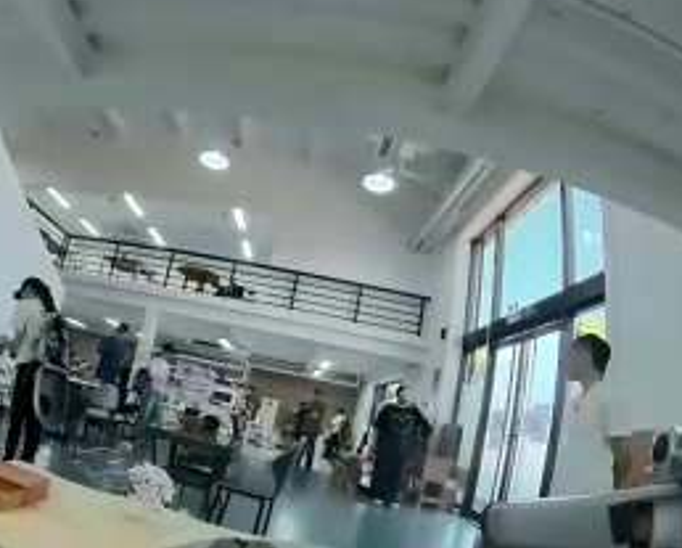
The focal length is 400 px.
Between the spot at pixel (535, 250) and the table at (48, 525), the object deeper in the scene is the spot at pixel (535, 250).
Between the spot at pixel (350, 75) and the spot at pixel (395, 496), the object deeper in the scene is the spot at pixel (395, 496).
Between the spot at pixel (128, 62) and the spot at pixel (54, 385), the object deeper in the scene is the spot at pixel (54, 385).
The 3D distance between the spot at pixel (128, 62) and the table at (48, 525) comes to 7.1 feet.
